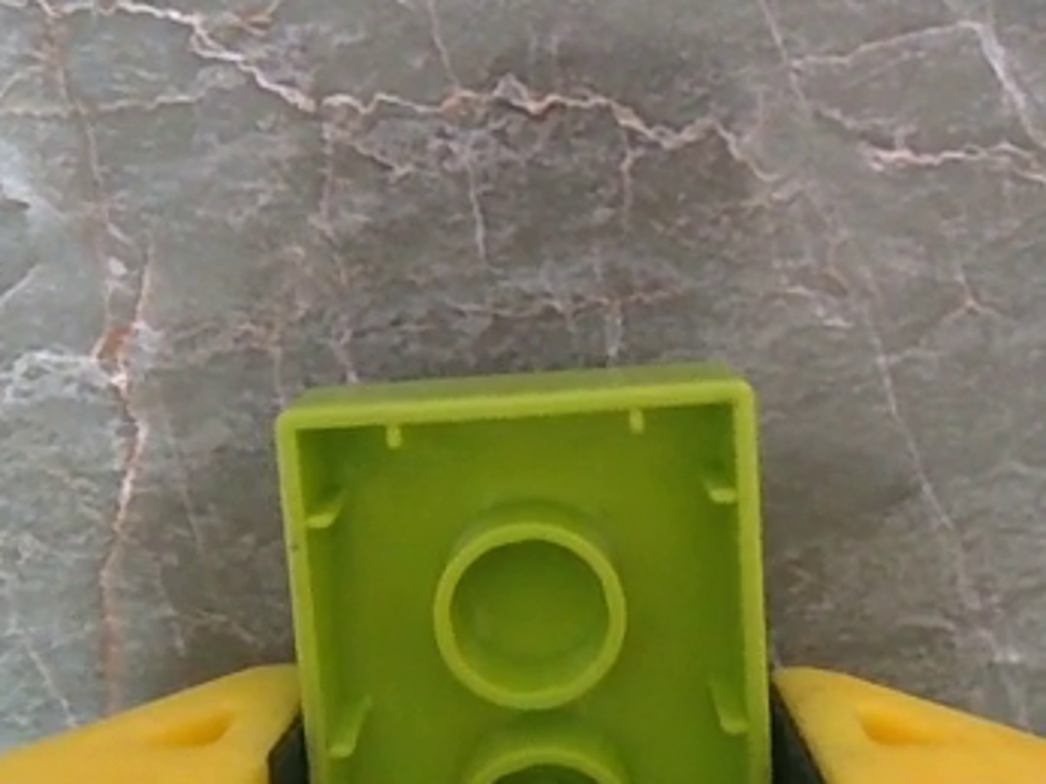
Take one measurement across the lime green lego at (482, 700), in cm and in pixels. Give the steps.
Actual size ≈ 3.1 cm
Edge pixels: (306, 708), (764, 688)
Size in the image = sqrt((764 - 306)^2 + (708 - 688)^2) = 458 px
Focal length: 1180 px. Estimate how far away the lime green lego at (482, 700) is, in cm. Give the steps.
Depth = focal length * actual size / size in the image = 1180 * 3.1 / 458 = 8.0 cm
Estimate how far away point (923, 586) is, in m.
0.09
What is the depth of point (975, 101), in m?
0.09
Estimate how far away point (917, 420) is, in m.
0.09
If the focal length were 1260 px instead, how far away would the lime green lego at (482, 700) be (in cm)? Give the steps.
Depth = focal length * actual size / size in the image = 1260 * 3.1 / 458 = 8.5 cm
